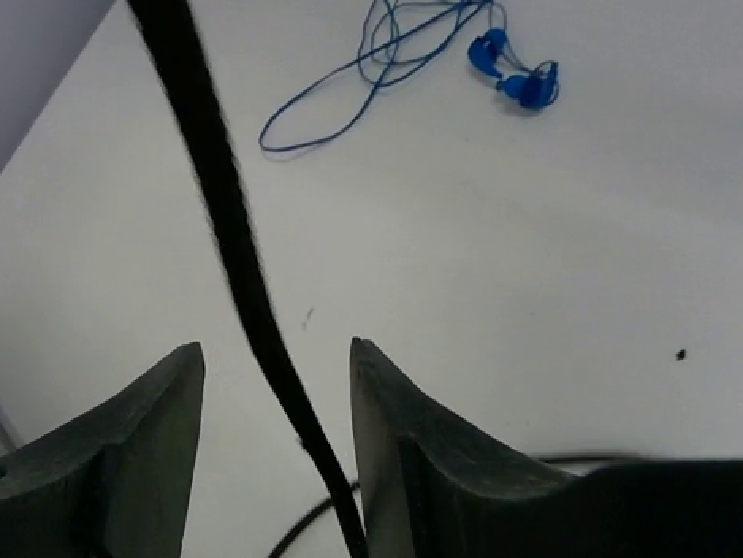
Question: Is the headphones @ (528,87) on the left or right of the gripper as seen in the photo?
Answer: right

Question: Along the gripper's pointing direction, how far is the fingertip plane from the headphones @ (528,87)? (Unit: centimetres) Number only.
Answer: 18.8

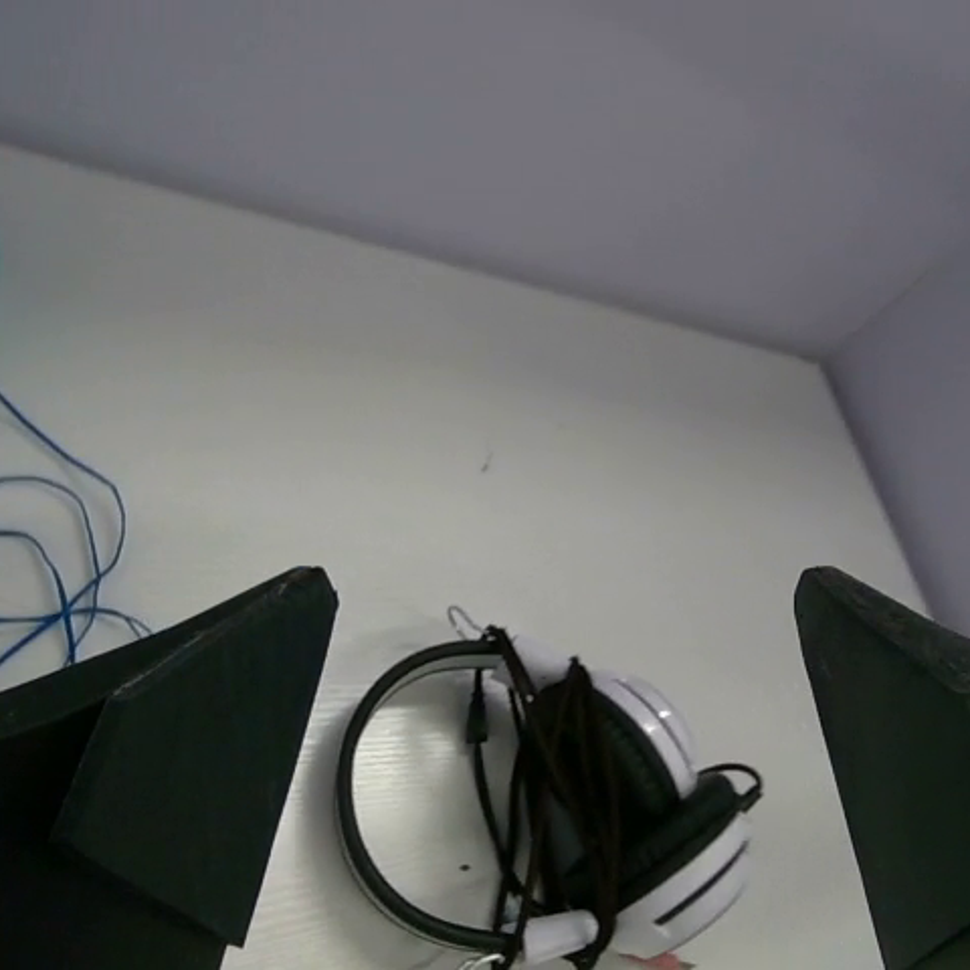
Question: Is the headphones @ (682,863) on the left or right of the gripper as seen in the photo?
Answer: right

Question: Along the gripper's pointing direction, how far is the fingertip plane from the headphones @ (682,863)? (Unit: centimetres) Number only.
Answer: 1.4

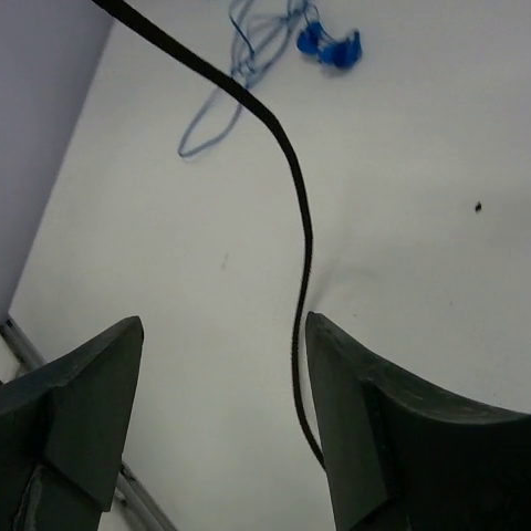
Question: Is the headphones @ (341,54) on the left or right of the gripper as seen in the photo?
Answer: right

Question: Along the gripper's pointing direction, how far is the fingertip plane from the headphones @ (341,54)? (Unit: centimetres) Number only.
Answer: 21.4

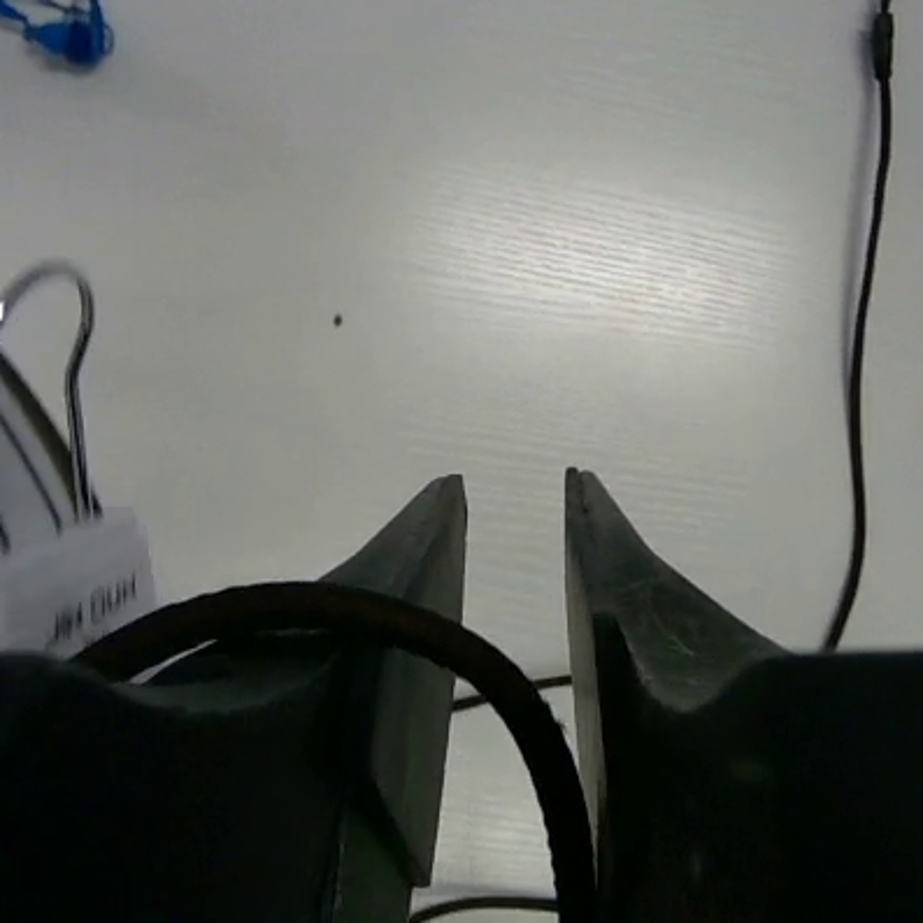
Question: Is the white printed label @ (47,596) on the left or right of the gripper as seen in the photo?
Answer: left

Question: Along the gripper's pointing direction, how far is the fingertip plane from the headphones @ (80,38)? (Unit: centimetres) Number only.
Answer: 24.4

